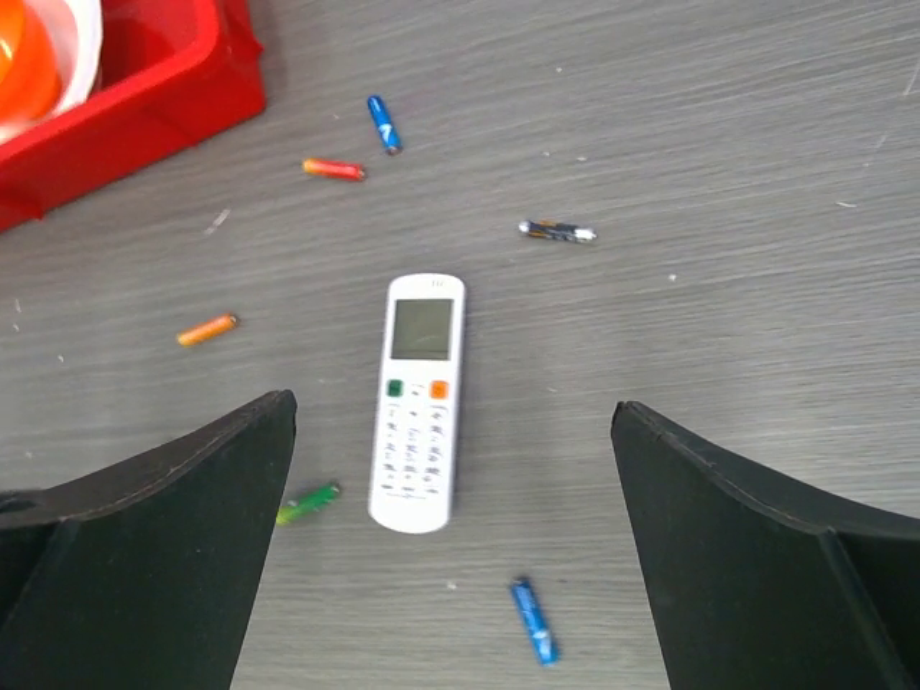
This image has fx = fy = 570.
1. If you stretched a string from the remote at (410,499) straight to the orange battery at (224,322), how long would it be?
Around 175 mm.
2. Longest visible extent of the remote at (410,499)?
Around 145 mm.
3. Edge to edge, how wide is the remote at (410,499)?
Around 46 mm.
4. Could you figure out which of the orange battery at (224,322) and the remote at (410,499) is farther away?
The orange battery.
